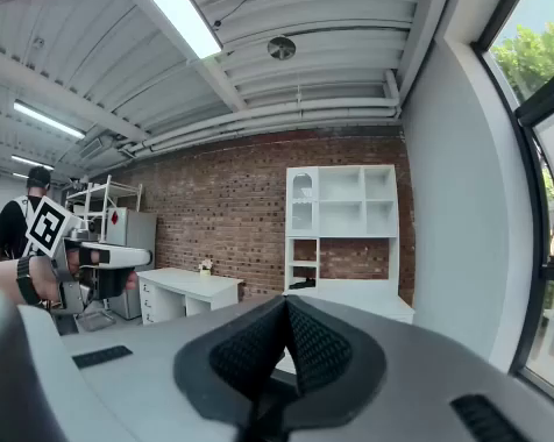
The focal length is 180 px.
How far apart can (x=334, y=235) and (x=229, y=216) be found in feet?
4.152

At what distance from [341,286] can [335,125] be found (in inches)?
69.76

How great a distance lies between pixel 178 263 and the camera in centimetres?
230.8

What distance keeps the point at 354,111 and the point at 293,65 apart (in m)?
0.768

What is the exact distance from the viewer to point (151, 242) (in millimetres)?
2331

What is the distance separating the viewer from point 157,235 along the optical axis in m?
2.470

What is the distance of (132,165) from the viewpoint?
9.400 ft

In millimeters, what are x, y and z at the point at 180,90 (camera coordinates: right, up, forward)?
(-1178, 1538, 1656)

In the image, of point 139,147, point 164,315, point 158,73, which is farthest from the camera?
point 139,147

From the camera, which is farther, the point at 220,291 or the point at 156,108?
the point at 156,108

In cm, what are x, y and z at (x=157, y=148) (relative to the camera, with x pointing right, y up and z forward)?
(-183.8, 108.0, 229.3)

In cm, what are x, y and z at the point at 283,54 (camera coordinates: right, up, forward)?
(2.4, 113.3, 90.5)

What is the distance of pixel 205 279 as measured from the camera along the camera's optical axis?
1889 mm

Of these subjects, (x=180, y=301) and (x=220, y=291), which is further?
(x=180, y=301)

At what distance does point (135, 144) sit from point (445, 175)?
153.70 inches

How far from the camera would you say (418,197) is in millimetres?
1434

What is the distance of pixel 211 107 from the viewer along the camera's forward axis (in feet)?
6.575

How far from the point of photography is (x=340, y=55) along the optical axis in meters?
1.179

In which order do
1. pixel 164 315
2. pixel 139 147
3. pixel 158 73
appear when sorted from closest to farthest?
pixel 158 73, pixel 164 315, pixel 139 147

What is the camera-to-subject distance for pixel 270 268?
1.934 m

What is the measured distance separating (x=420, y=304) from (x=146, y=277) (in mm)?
2897

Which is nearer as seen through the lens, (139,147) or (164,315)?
(164,315)

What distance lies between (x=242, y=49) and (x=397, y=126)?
1859 millimetres
